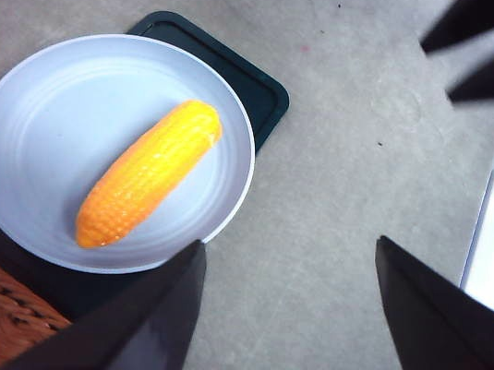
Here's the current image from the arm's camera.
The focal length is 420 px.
**Along its longest axis, how long is the corn? Tell me briefly.**
I'd say 0.144 m.

**What would you say the width of the corn is? Tell me briefly.**
I'd put it at 0.046 m.

**Can you tell how far the plate is from the camera? Tell me briefly.**
Somewhere near 0.351 m.

